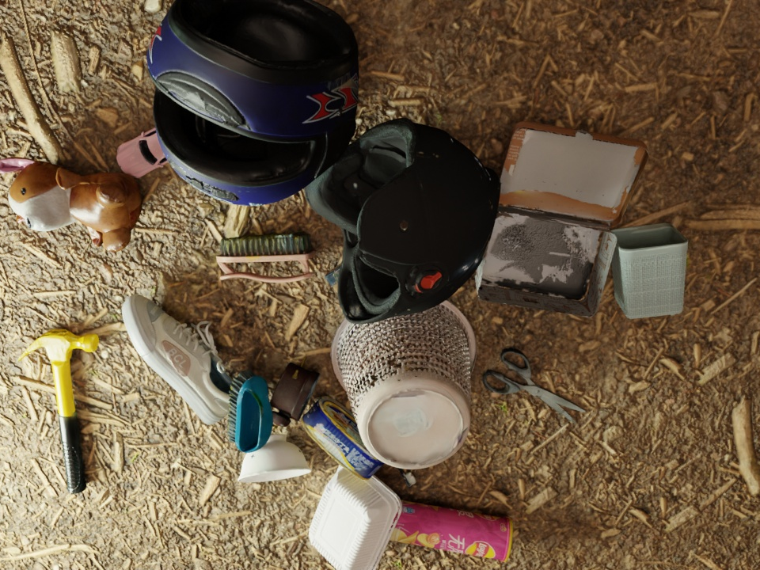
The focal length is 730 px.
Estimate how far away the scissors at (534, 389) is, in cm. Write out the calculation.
Edge pixels: (500, 359), (575, 421)
True size across the line of sight ~ 15.5 cm
Size in the image = sqrt((575 - 500)**2 + (421 - 359)**2) = 97 px
Distance = focal length * true size / size in the image = 730 * 15.5 / 97 = 116.6 cm
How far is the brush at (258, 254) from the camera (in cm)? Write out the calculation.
Edge pixels: (215, 259), (311, 254)
True size across the line of sight ~ 14.2 cm
Size in the image = sqrt((311 - 215)**2 + (259 - 254)**2) = 96 px
Distance = focal length * true size / size in the image = 730 * 14.2 / 96 = 108.0 cm
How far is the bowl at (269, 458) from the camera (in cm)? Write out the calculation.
Edge pixels: (237, 480), (309, 465)
True size across the line of sight ~ 11.9 cm
Size in the image = sqrt((309 - 237)**2 + (480 - 465)**2) = 74 px
Distance = focal length * true size / size in the image = 730 * 11.9 / 74 = 117.4 cm
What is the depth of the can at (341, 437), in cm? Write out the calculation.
Edge pixels: (311, 405), (377, 471)
True size across the line of sight ~ 14.9 cm
Size in the image = sqrt((377 - 311)**2 + (471 - 405)**2) = 93 px
Distance = focal length * true size / size in the image = 730 * 14.9 / 93 = 117.0 cm
